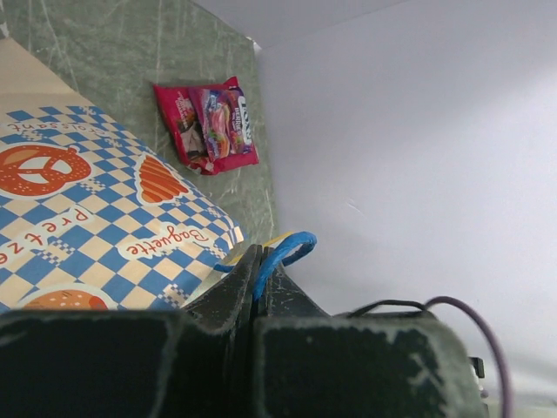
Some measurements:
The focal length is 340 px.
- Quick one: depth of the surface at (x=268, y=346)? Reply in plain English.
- 3.3 cm from the camera.
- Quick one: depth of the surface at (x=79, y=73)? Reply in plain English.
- 46.0 cm from the camera.
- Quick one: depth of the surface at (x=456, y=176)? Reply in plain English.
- 77.7 cm from the camera.
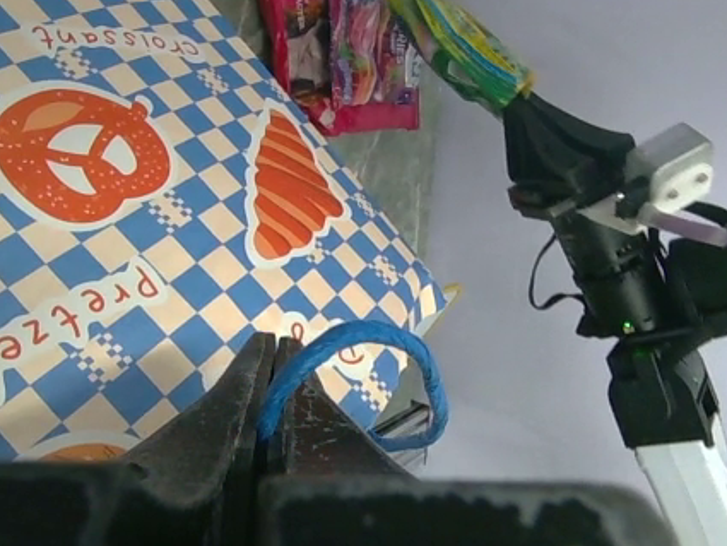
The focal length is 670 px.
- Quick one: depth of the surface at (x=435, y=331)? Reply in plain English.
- 97.5 cm from the camera.
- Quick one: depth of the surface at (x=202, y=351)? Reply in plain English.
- 18.9 cm from the camera.
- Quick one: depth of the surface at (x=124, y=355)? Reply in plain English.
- 17.6 cm from the camera.
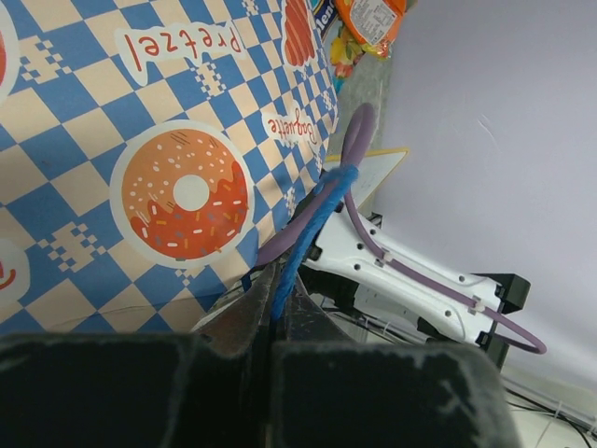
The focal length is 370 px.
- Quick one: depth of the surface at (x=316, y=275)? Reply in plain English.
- 62.4 cm from the camera.
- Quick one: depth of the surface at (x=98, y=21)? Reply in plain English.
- 11.6 cm from the camera.
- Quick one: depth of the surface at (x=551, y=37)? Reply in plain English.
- 63.1 cm from the camera.
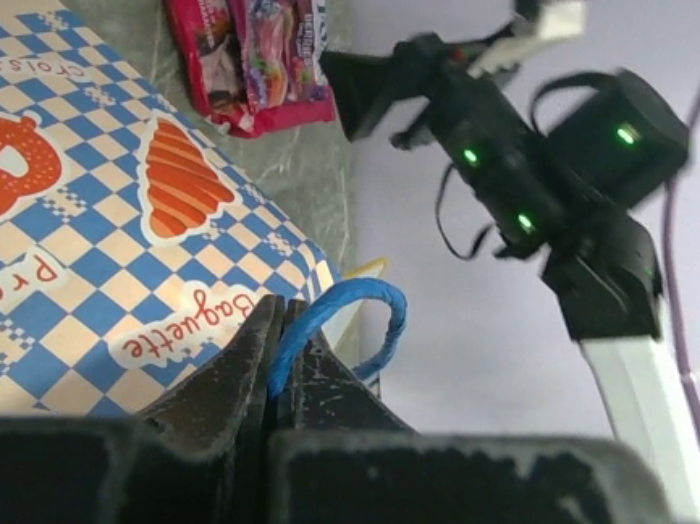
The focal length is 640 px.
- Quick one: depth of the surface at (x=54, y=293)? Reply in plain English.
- 18.5 cm from the camera.
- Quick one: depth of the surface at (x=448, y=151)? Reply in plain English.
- 44.4 cm from the camera.
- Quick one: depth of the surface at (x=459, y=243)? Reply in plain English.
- 92.3 cm from the camera.
